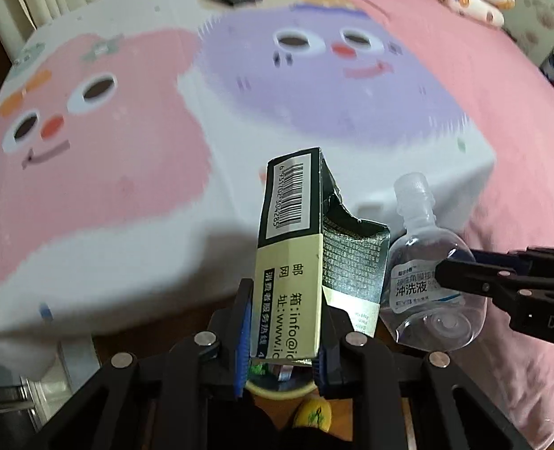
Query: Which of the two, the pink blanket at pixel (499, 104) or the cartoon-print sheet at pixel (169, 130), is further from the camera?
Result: The pink blanket.
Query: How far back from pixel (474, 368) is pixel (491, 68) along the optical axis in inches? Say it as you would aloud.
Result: Eleven inches.
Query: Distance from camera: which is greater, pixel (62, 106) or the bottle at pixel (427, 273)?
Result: Pixel (62, 106).
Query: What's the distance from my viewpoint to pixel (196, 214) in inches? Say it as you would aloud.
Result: Eight inches.
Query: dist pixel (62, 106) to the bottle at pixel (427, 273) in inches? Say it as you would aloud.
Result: Fifteen inches.
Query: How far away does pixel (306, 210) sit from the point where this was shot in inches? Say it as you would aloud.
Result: Four inches.
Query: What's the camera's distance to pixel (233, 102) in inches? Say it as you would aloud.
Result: Ten inches.
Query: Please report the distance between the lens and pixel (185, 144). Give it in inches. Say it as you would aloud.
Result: Nine inches.
